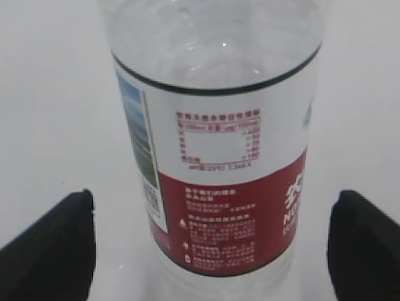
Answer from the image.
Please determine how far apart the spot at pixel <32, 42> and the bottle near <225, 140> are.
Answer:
Taking depth into account, the spot at pixel <32, 42> and the bottle near <225, 140> are 27.7 cm apart.
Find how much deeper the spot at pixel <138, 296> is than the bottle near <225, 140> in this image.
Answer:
In this image, the spot at pixel <138, 296> is behind the bottle near <225, 140> by roughly 8.4 cm.
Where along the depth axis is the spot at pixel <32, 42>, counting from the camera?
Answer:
The distance from the camera to the spot at pixel <32, 42> is 35.2 cm.
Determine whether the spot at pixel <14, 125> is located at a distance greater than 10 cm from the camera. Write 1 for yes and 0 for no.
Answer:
1
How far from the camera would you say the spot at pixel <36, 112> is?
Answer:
Relative to the camera, the spot at pixel <36, 112> sits at a depth of 29.7 cm.
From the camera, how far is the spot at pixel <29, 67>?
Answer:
The spot at pixel <29, 67> appears at a camera distance of 33.2 cm.
